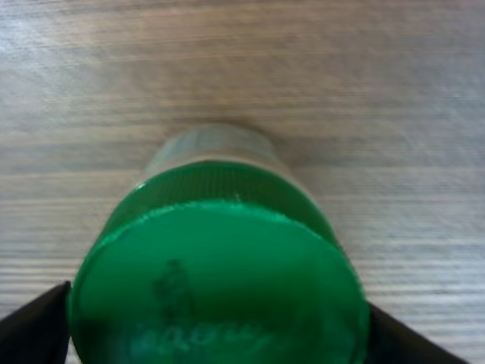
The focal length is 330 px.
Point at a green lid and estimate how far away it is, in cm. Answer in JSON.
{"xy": [216, 283], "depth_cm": 7.0}
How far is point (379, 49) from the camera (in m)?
0.125
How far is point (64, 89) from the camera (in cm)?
13.8
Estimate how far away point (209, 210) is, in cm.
6.6
